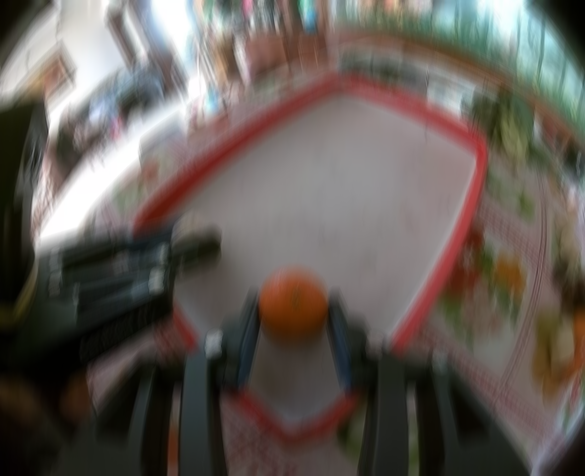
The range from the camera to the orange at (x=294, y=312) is 10 centimetres.
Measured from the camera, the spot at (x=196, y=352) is 7 centimetres away.
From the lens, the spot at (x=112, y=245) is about 12 centimetres away.
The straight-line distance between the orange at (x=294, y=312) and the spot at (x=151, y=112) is 374 centimetres.
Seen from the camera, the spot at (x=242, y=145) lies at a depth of 20 centimetres.
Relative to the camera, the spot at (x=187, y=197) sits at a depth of 19 centimetres.
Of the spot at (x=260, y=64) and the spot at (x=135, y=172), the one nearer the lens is the spot at (x=135, y=172).
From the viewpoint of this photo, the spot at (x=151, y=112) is 247 centimetres away.
